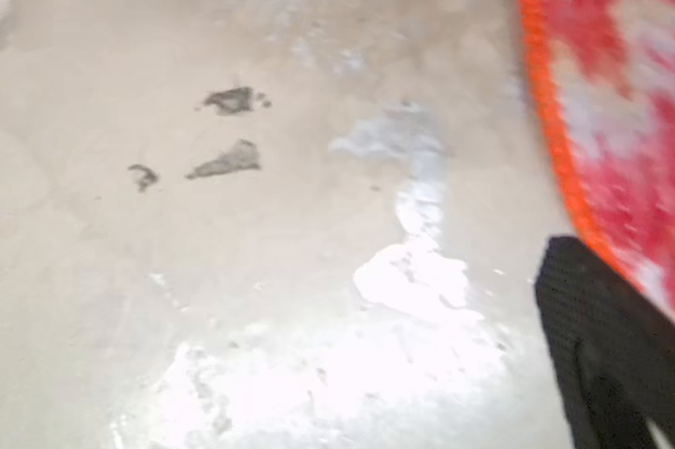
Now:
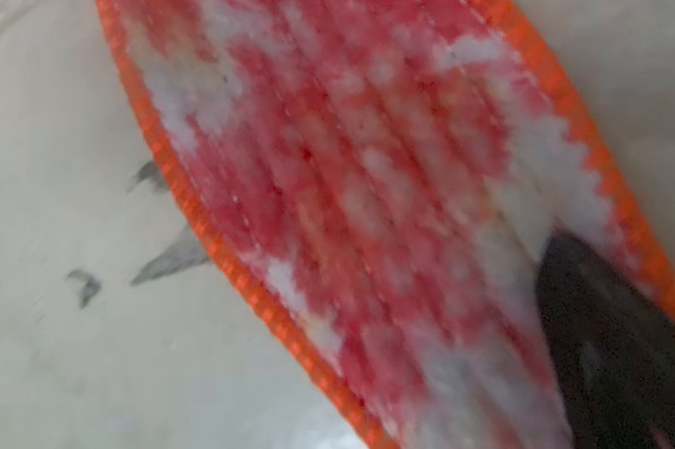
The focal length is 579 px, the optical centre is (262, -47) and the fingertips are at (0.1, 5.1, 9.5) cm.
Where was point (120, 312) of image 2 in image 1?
[172, 198]
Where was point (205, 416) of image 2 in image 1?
[230, 276]
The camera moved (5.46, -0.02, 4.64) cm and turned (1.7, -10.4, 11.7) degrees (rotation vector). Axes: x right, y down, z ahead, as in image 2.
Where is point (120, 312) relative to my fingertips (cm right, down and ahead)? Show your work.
Match in image 1: (172, 198)
Lens distortion: small
Without the rotation = (172, 198) rotated by (-1.7, 10.4, -11.7) degrees = (330, 220)
Disparity in x = 330 - 120 = 210 px
Pixels from centre = 330 - 262 = 68 px
Depth = (focal length · move right - pixels from centre · move ahead) / disparity = (579 · 5.46 - 68 · 4.64) / 210 = (3161.34 - 315.52) / 210 = 2845.82 / 210 = 13.6 cm
Right of the camera ≈ -3.3 cm
Down from the camera ≈ 7.9 cm
Offset = (right, down, depth) - fingertips = (-3.3, 7.9, 13.6) - (0.1, 5.1, 9.5) = (-3.4, 2.8, 4.1) cm
Is that point where the fingertips would close? no
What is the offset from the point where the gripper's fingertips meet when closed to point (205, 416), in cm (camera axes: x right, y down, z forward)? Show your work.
Match in image 1: (230, 276)
Lens distortion: small
Without the rotation = (230, 276) rotated by (-1.7, 10.4, -11.7) degrees = (406, 293)
Disparity in x = 406 - 205 = 201 px
Pixels from centre = 406 - 262 = 144 px
Depth = (focal length · move right - pixels from centre · move ahead) / disparity = (579 · 5.46 - 144 · 4.64) / 201 = (3161.34 - 668.16) / 201 = 2493.18 / 201 = 12.4 cm
Right of the camera ≈ -1.2 cm
Down from the camera ≈ 9.3 cm
Offset = (right, down, depth) - fingertips = (-1.2, 9.3, 12.4) - (0.1, 5.1, 9.5) = (-1.3, 4.2, 2.9) cm
Is that point where the fingertips would close? no
